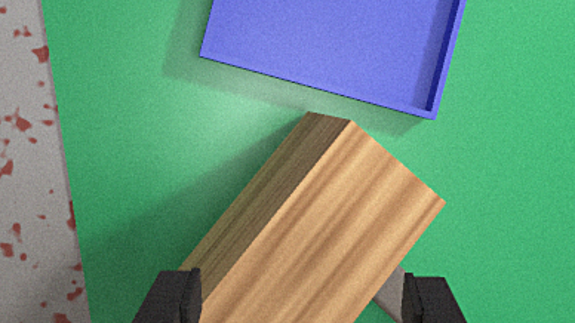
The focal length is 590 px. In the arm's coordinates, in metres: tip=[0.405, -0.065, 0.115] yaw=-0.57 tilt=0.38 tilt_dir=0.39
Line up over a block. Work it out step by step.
Block: pixel (291, 277)
Going straight down, the gripper lands at: (271, 241)
Gap right in the picture ≈ 0.007 m
Gap up in the picture ≈ -0.012 m
Picture right, in the arm's axes = (cos(yaw), sin(yaw)) = (cos(-0.57), sin(-0.57)) = (0.842, -0.540)
Picture up, in the arm's axes = (-sin(yaw), cos(yaw)) = (0.540, 0.842)
Move = gap right * picture right + gap up * picture up = 0.007 * (0.842, -0.540) + (-0.012) * (0.540, 0.842) = (-0.001, -0.014) m
Goal = tip + move = (0.405, -0.065) + (-0.001, -0.014) = (0.404, -0.079) m
Distance to move = sqrt((-0.001)^2 + (-0.014)^2) = 0.014 m
Lined up already (within 0.02 m)? 0.014 < 0.02, so yes
